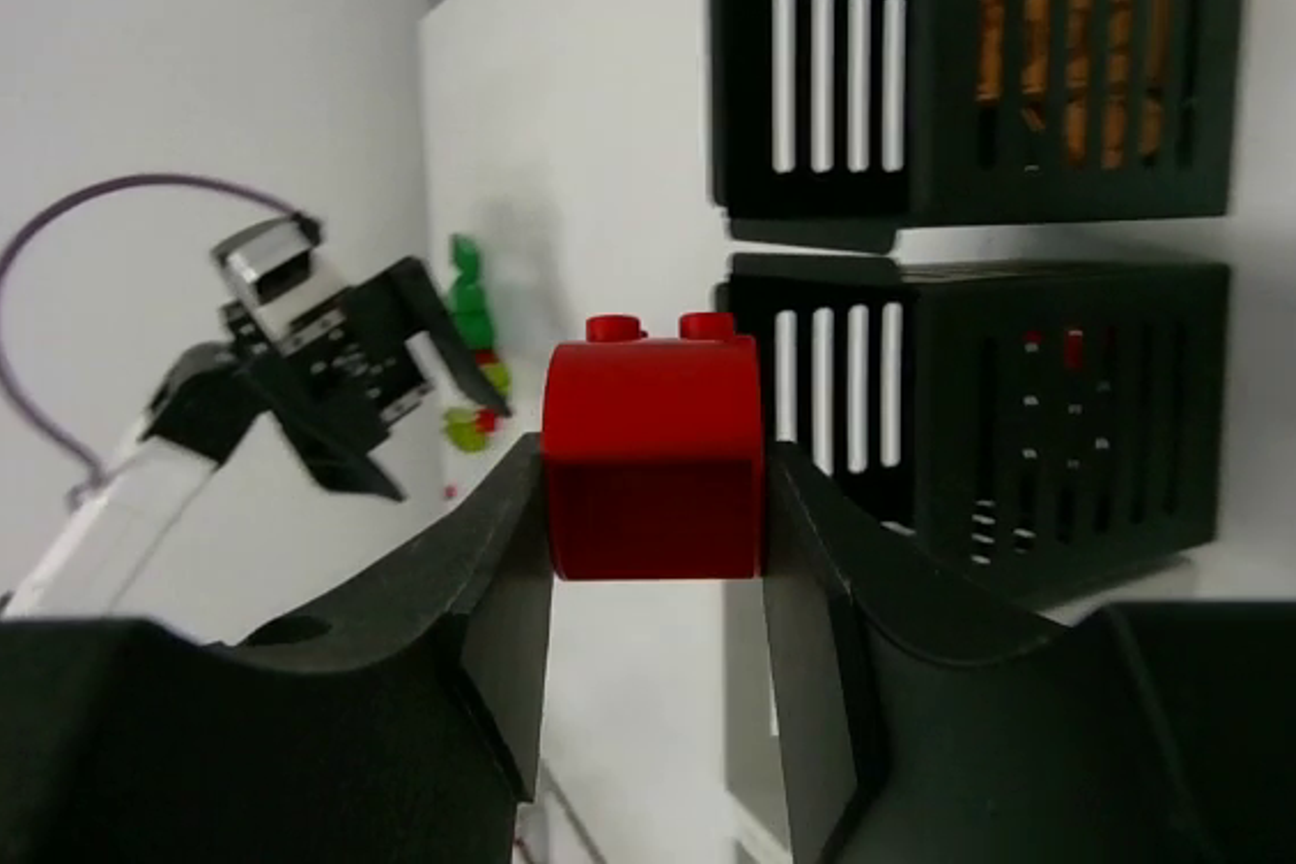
To pick up the red lego brick at (651, 421), how wide is it across? Measure in millimeters. Roughly is fine.
Answer:
31 mm
From this vantage point, how far off is the black slatted bin at (927, 31)? Measure in millimeters. Roughly is fine.
Answer:
172 mm
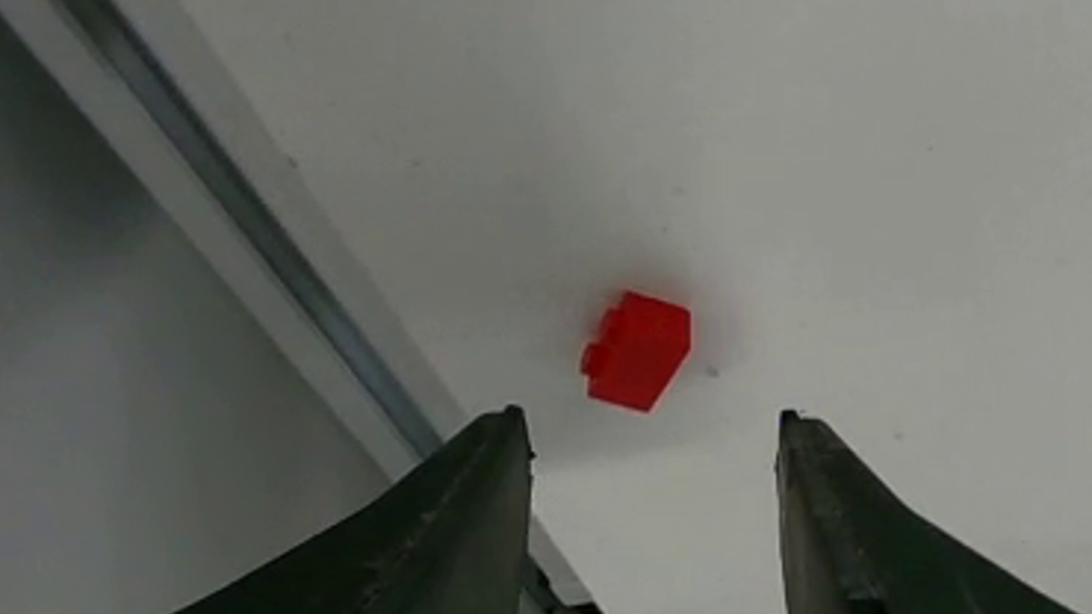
From this vantage point, how far off is the red lego brick? Measure in millimeters. Roughly is fine.
Answer:
162 mm
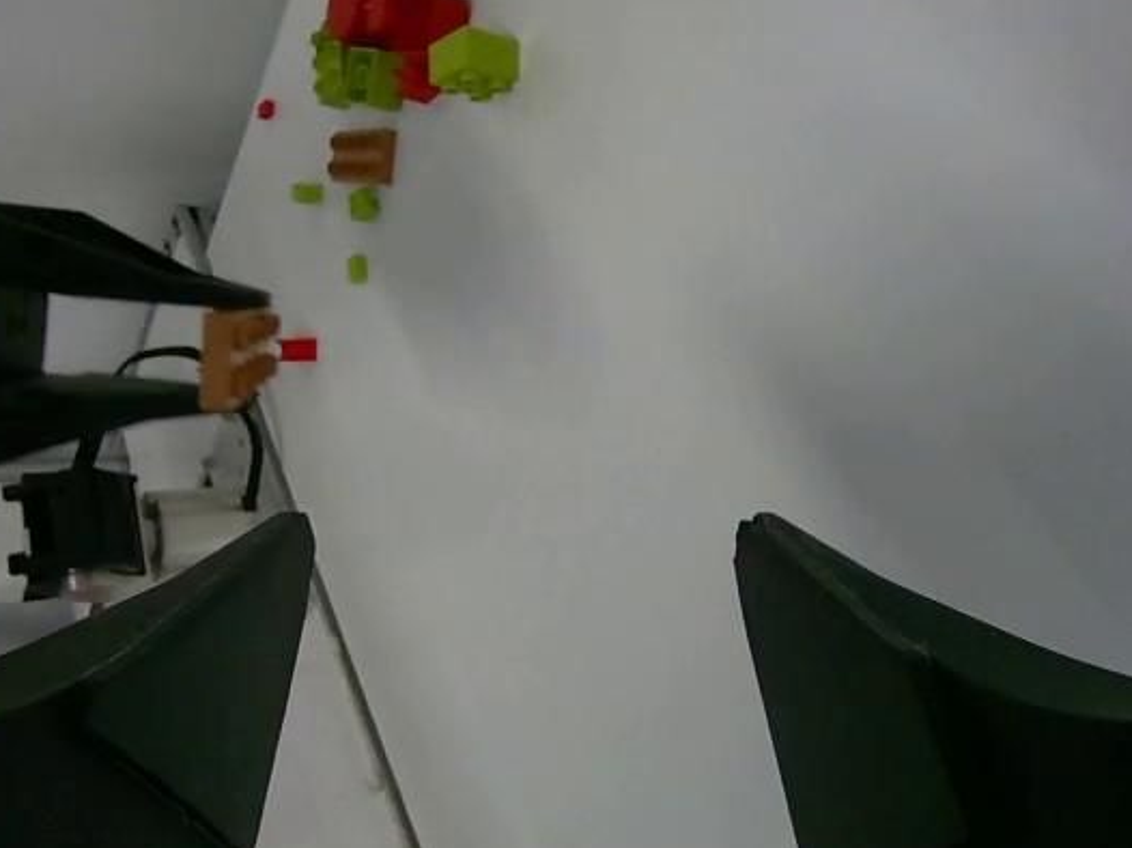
From this vantage point, how far off is the orange-brown lego at (237, 362)? Measure in millimeters. Roughly is fine.
Answer:
279 mm
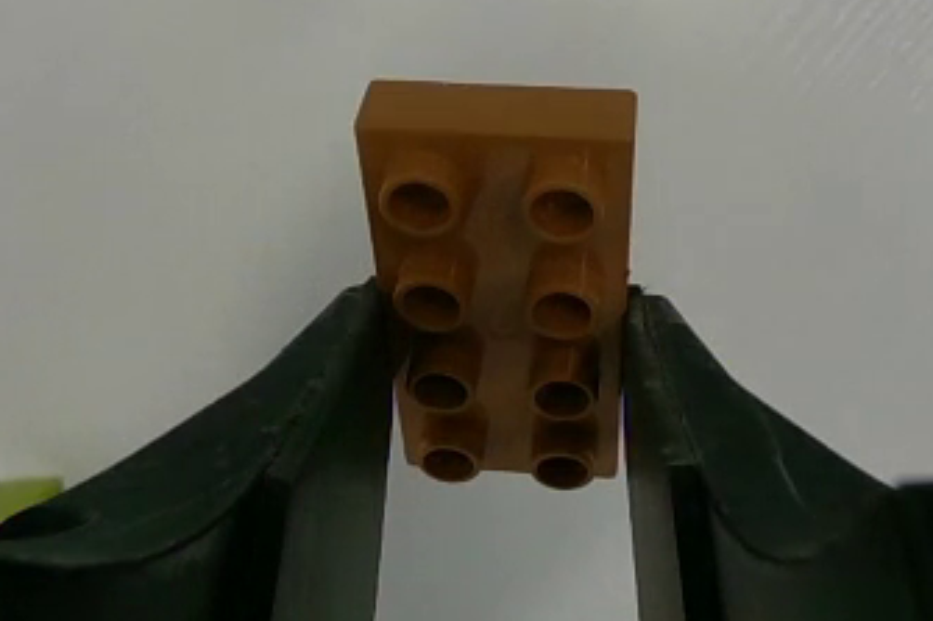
From this vantage point, how far off is the orange-brown brick? Measure in millimeters. Roughly is fine.
Answer:
125 mm
